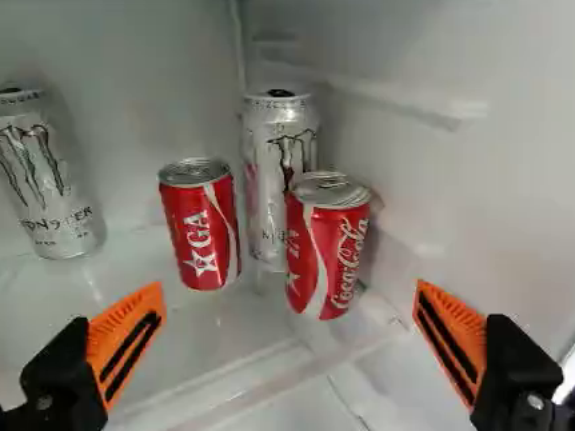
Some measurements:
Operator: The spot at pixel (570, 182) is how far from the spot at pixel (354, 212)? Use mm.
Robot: It's about 104 millimetres.
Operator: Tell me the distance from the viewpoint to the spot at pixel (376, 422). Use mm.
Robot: Somewhere near 316 millimetres.
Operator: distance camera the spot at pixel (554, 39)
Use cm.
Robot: 12.1 centimetres.
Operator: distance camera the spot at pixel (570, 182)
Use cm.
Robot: It's about 12.9 centimetres away.
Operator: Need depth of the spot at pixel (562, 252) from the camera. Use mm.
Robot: I'd estimate 138 millimetres.
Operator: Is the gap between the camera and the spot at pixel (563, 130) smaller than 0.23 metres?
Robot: Yes
